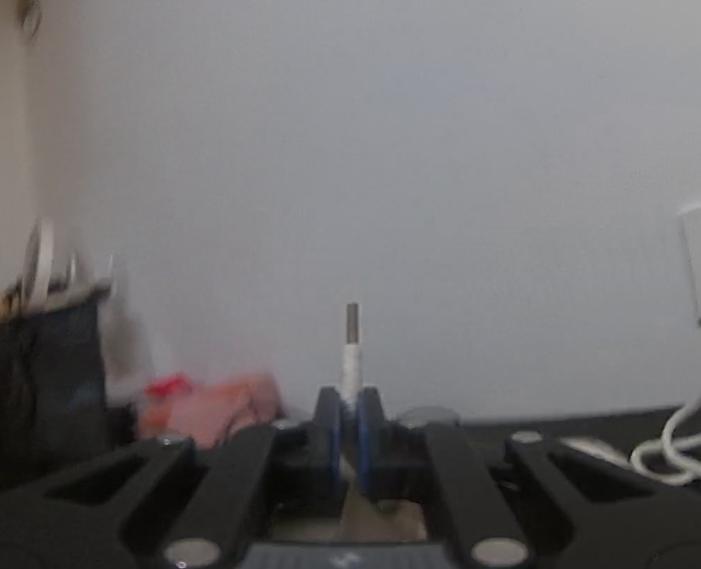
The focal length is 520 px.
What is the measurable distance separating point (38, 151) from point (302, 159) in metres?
1.112

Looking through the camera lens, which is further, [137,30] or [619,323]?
[137,30]

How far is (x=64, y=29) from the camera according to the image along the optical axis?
1.128 meters

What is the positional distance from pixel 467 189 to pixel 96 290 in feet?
2.755

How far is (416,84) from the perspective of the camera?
54.9 centimetres

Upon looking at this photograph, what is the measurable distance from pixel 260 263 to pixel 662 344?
21.25 inches

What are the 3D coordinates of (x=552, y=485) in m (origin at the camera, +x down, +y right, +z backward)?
(0.030, 0.030, -0.069)

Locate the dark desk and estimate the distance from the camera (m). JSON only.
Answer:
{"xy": [586, 424], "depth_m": 0.453}

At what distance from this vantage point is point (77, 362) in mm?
609

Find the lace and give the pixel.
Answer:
(692, 455)

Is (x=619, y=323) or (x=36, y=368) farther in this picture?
(x=36, y=368)

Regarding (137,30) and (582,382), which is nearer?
(582,382)

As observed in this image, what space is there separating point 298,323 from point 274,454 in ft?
2.068

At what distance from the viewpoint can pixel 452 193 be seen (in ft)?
1.790

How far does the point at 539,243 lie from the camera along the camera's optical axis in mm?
494

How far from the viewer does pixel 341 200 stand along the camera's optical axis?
25.22 inches

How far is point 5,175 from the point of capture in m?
1.256

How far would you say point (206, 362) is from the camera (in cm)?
87.3

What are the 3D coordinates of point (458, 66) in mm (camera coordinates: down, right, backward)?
(-234, 117, -515)
